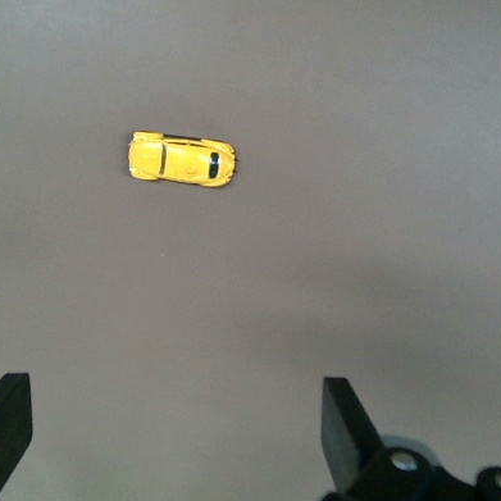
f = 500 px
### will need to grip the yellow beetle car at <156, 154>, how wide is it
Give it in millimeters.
46mm

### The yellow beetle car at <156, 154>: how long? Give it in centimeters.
10.7cm

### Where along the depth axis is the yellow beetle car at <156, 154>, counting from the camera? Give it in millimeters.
483mm

